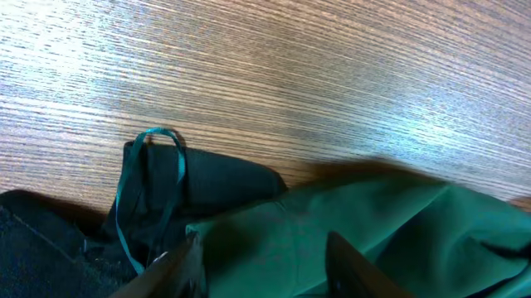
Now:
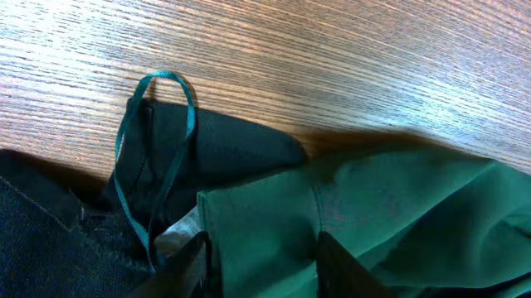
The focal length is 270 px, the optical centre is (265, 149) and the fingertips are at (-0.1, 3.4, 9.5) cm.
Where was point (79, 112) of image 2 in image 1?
[83, 155]
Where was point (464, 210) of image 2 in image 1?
[427, 228]
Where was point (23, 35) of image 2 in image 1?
[39, 94]
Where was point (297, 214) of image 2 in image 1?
[275, 240]
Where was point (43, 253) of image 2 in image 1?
[50, 282]
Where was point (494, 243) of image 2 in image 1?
[460, 258]
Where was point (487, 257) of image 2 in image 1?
[453, 271]
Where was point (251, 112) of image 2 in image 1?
[234, 149]
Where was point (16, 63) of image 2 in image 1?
[31, 117]
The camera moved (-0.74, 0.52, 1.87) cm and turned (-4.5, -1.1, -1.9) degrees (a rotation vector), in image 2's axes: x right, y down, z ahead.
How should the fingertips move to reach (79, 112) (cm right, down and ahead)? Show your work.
In image 1: (83, 155)
Lens distortion: small
Corrected for the turn = (83, 155) rotated by (4.5, 1.1, 1.9) degrees = (90, 128)
Shift in y = 128 − 112 = 16 px
Pixels from centre = 128 − 149 = -21 px
Depth = (focal length × move down − pixels from centre × move ahead) ÷ shift = (270 × 0.52 − (-21) × 1.87) ÷ 16 = (140.4 − (-39.27)) ÷ 16 = 179.67 ÷ 16 = 11.2 cm
Right of the camera = (x − centre x) × depth ÷ focal length = (79 − 265) × 11.2 ÷ 270 = -7.7 cm
Down from the camera = (y − centre y) × depth ÷ focal length = (112 − 149) × 11.2 ÷ 270 = -1.5 cm
Offset = (right, down, depth) − fingertips = (-7.7, -1.5, 11.2) − (-0.1, 3.4, 9.5) = (-7.6, -4.9, 1.7) cm
Between the fingers? no
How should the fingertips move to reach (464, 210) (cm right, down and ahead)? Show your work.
In image 1: (427, 228)
Lens distortion: small
Corrected for the turn = (427, 228) rotated by (4.5, 1.1, 1.9) degrees = (428, 212)
Shift in x = 428 − 464 = -36 px
Pixels from centre = 428 − 265 = 163 px
Depth = (focal length × move right − pixels from centre × move ahead) ÷ shift = (270 × (-0.74) − 163 × 1.87) ÷ (-36) = (-199.8 − 304.81) ÷ (-36) = -504.61 ÷ (-36) = 14.0 cm
Right of the camera = (x − centre x) × depth ÷ focal length = (464 − 265) × 14.0 ÷ 270 = 10.3 cm
Down from the camera = (y − centre y) × depth ÷ focal length = (210 − 149) × 14.0 ÷ 270 = 3.2 cm
Offset = (right, down, depth) − fingertips = (10.3, 3.2, 14.0) − (-0.1, 3.4, 9.5) = (10.4, -0.2, 4.5) cm
Between the fingers? no
